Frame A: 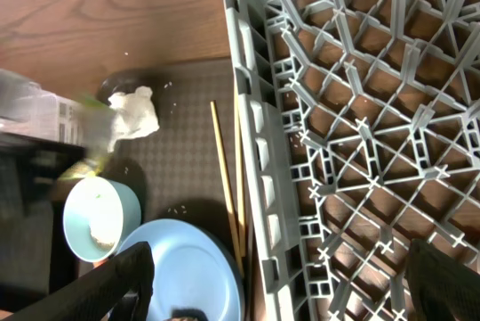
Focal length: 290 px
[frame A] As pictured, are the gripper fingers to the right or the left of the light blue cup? right
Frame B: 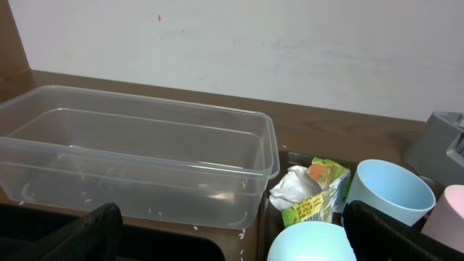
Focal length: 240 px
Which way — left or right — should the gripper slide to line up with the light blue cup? right
